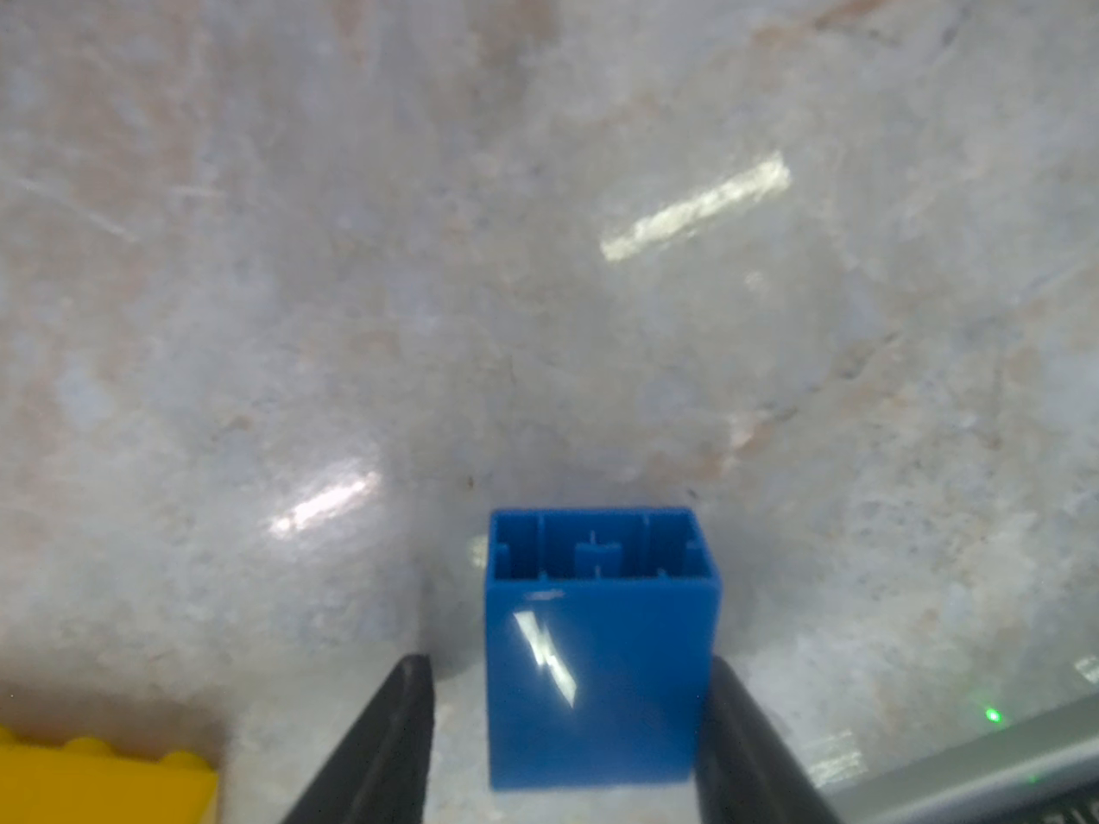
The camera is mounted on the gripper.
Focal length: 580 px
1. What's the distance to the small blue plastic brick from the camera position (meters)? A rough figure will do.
Approximately 0.08 m.
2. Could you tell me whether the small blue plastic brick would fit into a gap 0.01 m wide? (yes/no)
No.
